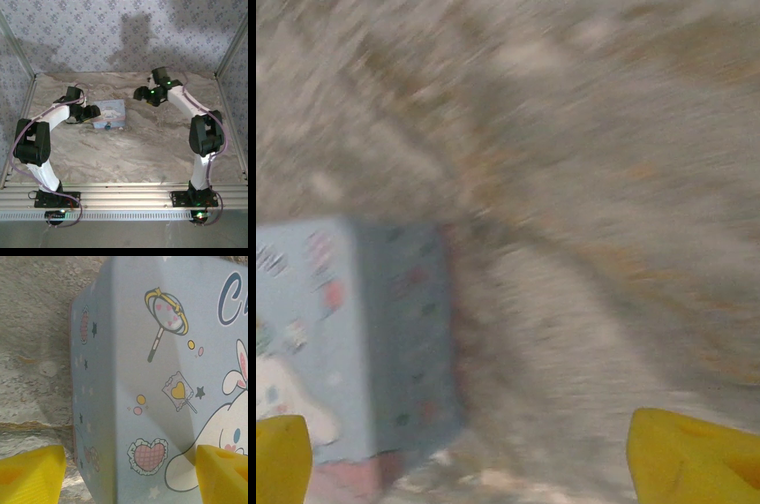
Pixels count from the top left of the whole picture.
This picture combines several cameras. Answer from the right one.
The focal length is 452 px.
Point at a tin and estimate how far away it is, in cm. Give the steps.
Position in the image: (312, 332)
Opposite edges: (297, 220), (327, 500)
Span in the image = √((327 - 297)² + (500 - 220)²) = 282 px
Real span ≈ 12.9 cm
Distance from the camera = focal length × real span / span in the image = 452 × 12.9 / 282 = 20.7 cm
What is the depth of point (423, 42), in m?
0.248
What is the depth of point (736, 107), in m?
0.172
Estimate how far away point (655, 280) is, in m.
0.193
